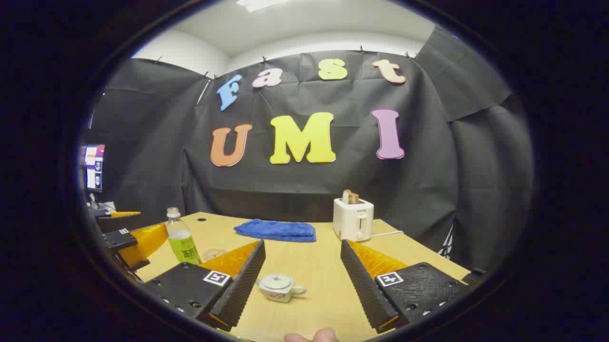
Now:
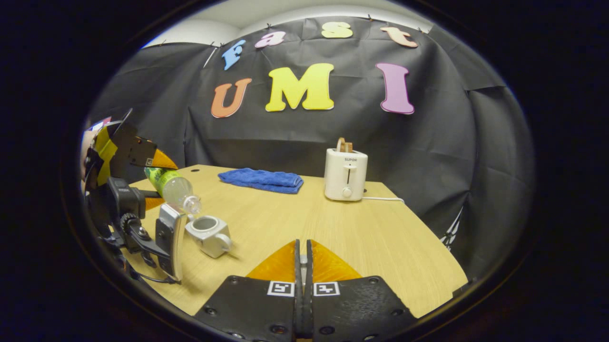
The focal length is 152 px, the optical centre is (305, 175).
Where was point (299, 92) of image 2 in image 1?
[303, 145]
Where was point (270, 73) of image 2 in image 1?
[272, 121]
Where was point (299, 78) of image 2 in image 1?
[301, 128]
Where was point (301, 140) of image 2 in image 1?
[308, 191]
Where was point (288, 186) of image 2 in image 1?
[306, 236]
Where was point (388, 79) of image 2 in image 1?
[382, 125]
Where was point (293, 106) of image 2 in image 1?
[297, 159]
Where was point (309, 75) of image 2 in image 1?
[311, 126]
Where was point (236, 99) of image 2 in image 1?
[238, 147]
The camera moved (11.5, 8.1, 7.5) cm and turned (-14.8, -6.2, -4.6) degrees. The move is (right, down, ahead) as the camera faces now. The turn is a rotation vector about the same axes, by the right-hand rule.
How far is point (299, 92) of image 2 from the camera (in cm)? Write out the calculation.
Match in image 1: (303, 145)
Lens distortion: too large to triangulate
Estimated depth ≈ 62.6 cm
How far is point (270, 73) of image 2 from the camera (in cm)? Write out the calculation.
Match in image 1: (272, 121)
Lens distortion: too large to triangulate
Estimated depth ≈ 63.9 cm
